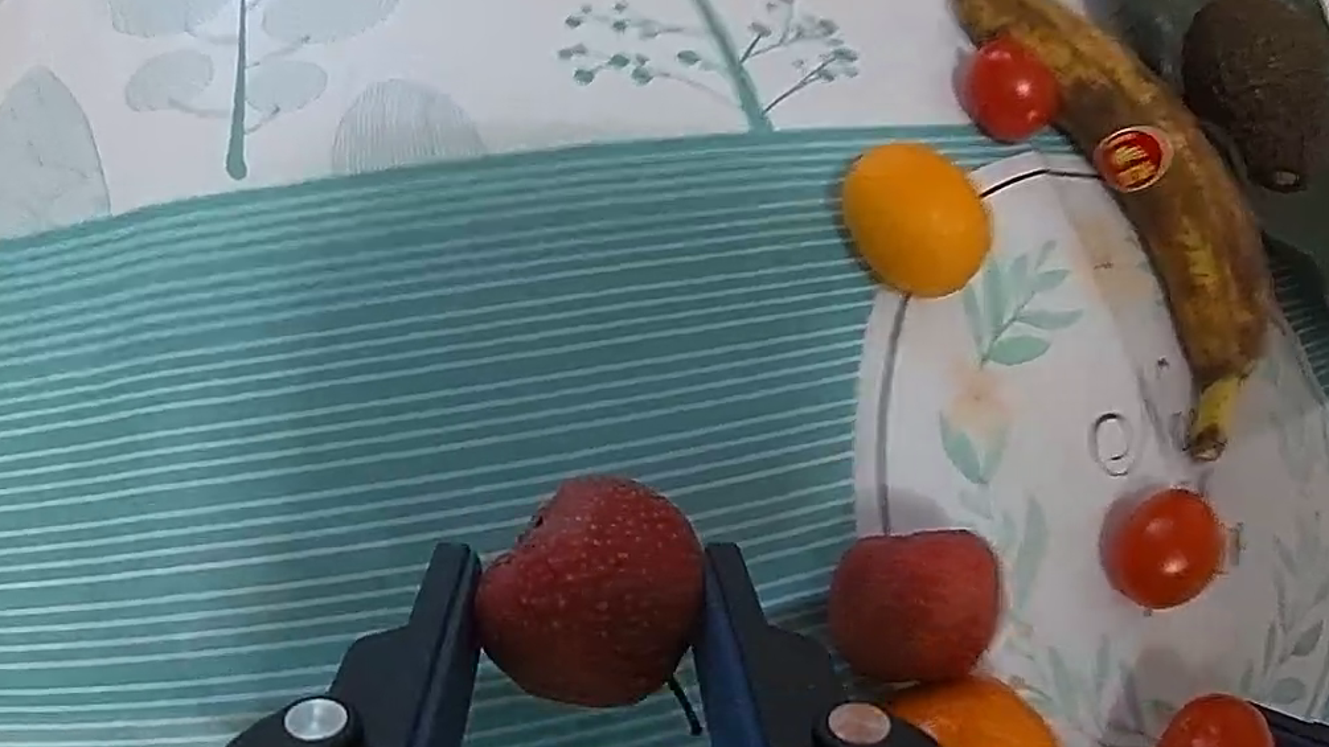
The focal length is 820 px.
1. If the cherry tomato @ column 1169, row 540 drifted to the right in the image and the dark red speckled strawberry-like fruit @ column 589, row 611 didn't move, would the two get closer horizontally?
No
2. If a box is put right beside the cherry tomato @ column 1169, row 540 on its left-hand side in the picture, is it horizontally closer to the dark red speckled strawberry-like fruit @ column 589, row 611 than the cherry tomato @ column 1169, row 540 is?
Yes
